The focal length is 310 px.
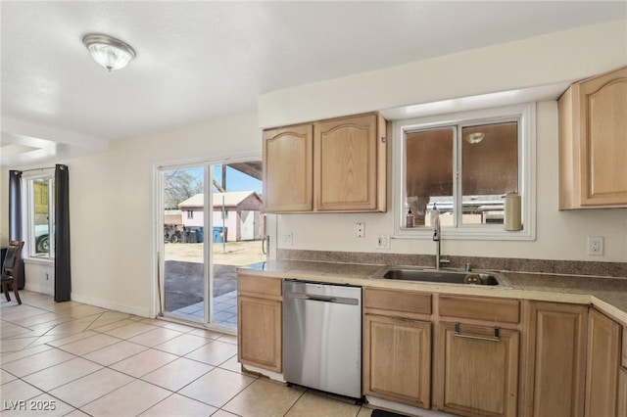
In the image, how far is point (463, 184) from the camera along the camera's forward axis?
2.57 meters

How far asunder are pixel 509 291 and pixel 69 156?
230 inches

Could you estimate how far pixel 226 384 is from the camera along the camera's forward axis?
2463 millimetres

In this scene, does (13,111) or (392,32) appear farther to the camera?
(13,111)

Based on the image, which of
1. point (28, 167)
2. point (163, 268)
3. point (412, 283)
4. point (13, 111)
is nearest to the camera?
point (412, 283)

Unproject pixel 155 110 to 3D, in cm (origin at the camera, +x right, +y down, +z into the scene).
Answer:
(-163, -102, 318)

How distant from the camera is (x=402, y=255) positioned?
2609mm

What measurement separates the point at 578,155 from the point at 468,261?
100 cm

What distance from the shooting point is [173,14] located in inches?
66.0

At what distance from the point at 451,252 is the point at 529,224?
0.58 m

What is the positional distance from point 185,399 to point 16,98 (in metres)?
3.05

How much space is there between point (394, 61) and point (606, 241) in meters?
1.90

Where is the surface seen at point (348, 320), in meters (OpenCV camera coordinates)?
(0.25, 0.79, 2.17)

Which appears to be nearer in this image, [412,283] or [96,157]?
[412,283]

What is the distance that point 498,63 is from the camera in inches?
79.5

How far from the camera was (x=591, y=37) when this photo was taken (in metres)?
1.82

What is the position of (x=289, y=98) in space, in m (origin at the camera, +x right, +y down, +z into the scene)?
(-0.21, -0.97, 2.70)

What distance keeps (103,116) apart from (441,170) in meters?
3.56

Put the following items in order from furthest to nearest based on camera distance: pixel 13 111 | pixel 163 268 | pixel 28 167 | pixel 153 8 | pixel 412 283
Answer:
pixel 28 167 > pixel 163 268 > pixel 13 111 > pixel 412 283 > pixel 153 8

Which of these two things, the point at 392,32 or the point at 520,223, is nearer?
the point at 392,32

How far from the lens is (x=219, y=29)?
1.83 metres

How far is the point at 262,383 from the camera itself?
2490 mm

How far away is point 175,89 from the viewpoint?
105 inches
